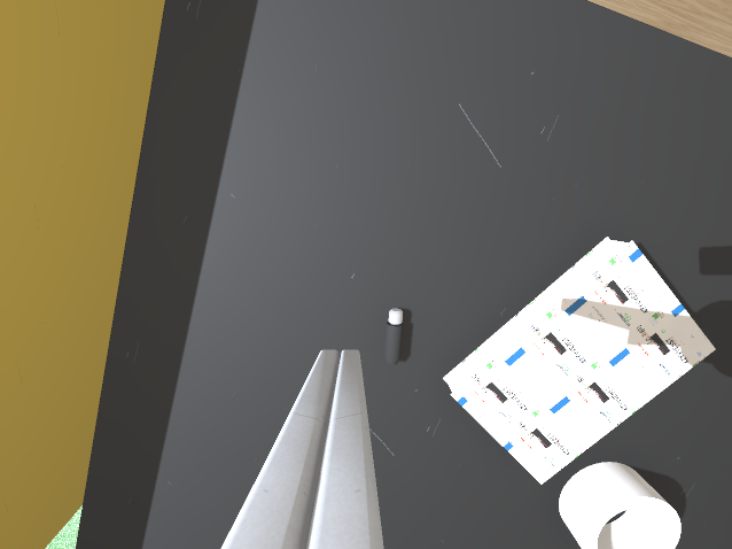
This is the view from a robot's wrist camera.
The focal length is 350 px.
What depth would a depth sensor at the camera report for the book at pixel (579, 358), in inches? Answer in a sentence. In this image, the depth of the book at pixel (579, 358) is roughly 13.4in.
Please compute the straight-line distance between the surface at (308, 74) and the book at pixel (579, 358). Report lengths in inches. Answer in a sentence. The segment joining the surface at (308, 74) and the book at pixel (579, 358) has a length of 14.2in.
Relative to the surface at (186, 74), how far back does the surface at (684, 280) sit, in inches? Answer in a sentence. Compared with the surface at (186, 74), the surface at (684, 280) is farther from the lens by 2.3in.
between the surface at (308, 74) and the surface at (180, 470) which is further from camera
Answer in a sentence. As for the surface at (308, 74) and the surface at (180, 470), the farther away is the surface at (180, 470).
